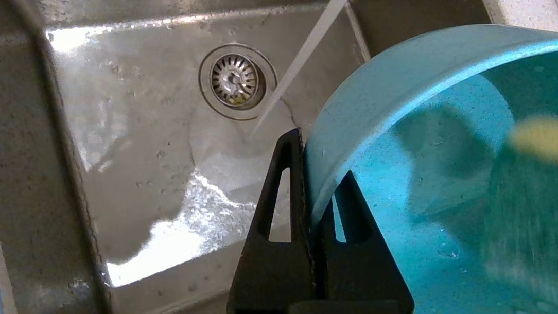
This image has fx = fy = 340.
Q1. Not the pixel distance, the real one: how far is the point at x=176, y=95 from the bowl located at x=430, y=173?
A1. 36.4 centimetres

Q2. How far would I have to move to get from the point at x=189, y=303 to the drain strainer located at x=234, y=80 in a straight line?
A2. 30.4 centimetres

Q3. Range to the bowl located at x=430, y=173?
A3. 17.6 centimetres

